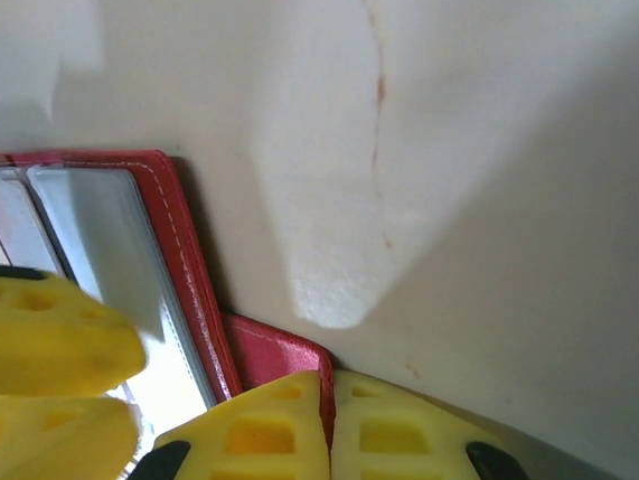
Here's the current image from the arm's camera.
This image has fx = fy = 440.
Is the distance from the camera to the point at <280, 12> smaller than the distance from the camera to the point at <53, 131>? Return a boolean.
true
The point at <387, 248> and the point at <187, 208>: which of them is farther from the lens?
the point at <187, 208>
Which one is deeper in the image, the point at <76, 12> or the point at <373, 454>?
the point at <76, 12>
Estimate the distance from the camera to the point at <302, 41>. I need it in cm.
roughly 6.3cm
